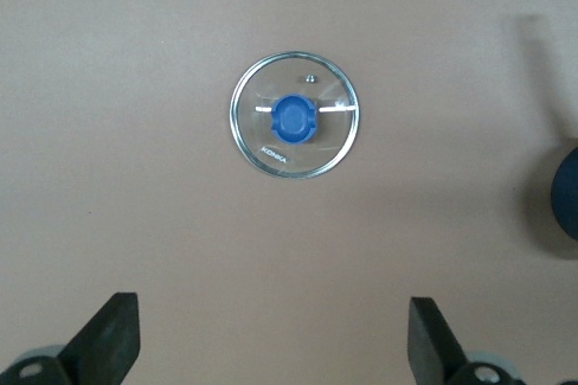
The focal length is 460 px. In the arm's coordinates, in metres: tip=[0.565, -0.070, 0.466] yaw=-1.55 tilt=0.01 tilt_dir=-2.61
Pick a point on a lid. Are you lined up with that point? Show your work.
Lid: pixel (295, 114)
Where the gripper would land: (294, 162)
Error right in the picture ≈ 0.003 m
Error up in the picture ≈ 0.066 m
Picture right, in the arm's axes = (cos(yaw), sin(yaw)) = (cos(-1.55), sin(-1.55)) = (0.021, -1.000)
Picture up, in the arm's axes = (-sin(yaw), cos(yaw)) = (1.000, 0.021)
Move = error right · picture right + error up · picture up = 0.003 · (0.021, -1.000) + 0.066 · (1.000, 0.021) = (0.066, -0.002) m
Target = tip + move = (0.565, -0.070) + (0.066, -0.002) = (0.631, -0.072) m
Length of the move = √(0.066² + (-0.002)²) = 0.066 m
Lined up (within 0.02 m)? 0.066 ≥ 0.02, so no
